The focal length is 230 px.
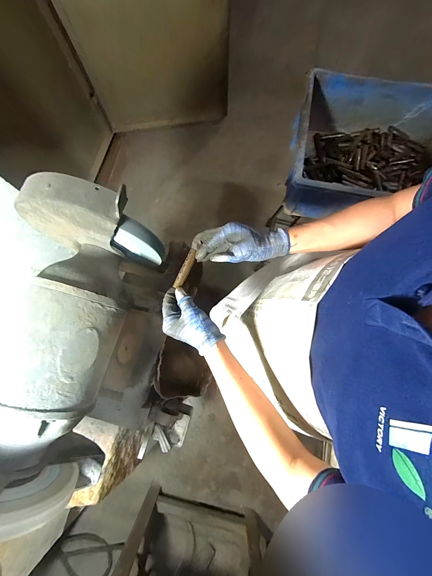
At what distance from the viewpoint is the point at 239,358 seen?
527 millimetres

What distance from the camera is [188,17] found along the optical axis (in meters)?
1.25

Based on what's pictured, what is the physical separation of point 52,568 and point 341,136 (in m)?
2.26

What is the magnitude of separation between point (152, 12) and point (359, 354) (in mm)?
1801

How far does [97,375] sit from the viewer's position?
0.37 meters

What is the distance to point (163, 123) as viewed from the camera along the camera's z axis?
5.116 feet

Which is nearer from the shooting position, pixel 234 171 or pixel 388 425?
pixel 388 425

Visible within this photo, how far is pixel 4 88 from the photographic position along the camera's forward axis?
113.7 cm

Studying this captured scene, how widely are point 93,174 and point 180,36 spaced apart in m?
0.98

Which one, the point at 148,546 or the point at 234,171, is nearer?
the point at 148,546

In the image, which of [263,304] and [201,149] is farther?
[201,149]

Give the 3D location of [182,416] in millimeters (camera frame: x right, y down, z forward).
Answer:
(-91, 355, 628)

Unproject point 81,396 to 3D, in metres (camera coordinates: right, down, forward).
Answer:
(-0.205, 0.165, 0.346)

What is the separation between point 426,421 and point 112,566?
1.63m

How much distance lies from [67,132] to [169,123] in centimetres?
64.5

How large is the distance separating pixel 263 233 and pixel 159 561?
1.58m

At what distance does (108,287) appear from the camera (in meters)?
0.38

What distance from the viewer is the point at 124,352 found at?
0.51 meters

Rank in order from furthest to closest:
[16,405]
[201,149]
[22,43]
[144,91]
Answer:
[201,149]
[144,91]
[22,43]
[16,405]

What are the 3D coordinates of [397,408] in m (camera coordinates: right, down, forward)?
(0.134, 0.088, 0.168)

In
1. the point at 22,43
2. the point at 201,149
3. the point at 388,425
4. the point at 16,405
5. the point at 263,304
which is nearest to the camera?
the point at 388,425

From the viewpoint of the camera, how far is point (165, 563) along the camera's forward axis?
42.47 inches

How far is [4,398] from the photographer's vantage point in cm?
29.5
